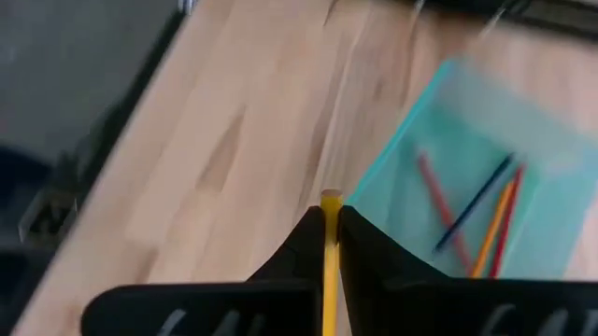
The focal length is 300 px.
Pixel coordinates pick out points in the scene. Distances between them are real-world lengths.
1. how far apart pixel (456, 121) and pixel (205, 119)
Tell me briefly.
Estimated: 12.2 in.
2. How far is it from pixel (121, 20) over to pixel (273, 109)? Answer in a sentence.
It's about 9.8 in.
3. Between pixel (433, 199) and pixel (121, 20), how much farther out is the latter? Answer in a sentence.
Pixel (121, 20) is farther by 2.5 in.
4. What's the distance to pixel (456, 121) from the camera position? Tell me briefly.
About 14.9 in.
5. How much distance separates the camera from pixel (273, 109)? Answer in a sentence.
The camera is 14.6 in from pixel (273, 109).
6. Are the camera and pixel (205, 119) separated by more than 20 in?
No
